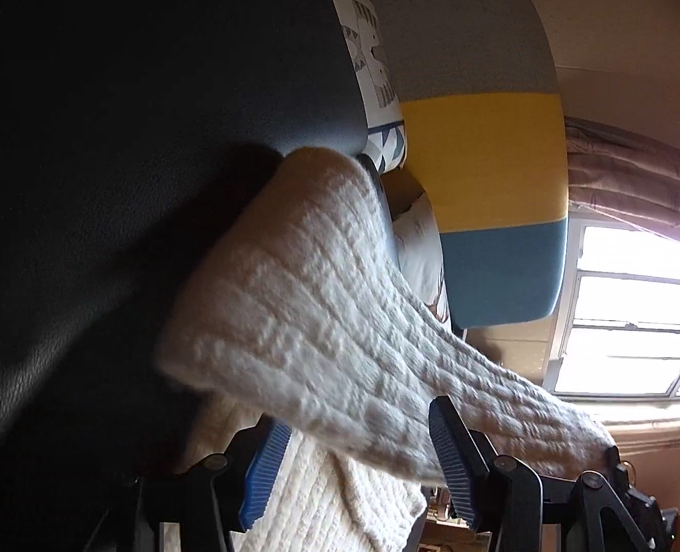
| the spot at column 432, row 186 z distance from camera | 31.0 inches. |
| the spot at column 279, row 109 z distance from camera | 7.0 inches. |
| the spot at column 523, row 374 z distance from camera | 53.7 inches. |
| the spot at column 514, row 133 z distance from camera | 25.8 inches. |
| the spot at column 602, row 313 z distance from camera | 42.4 inches. |
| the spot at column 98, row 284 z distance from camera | 3.5 inches. |
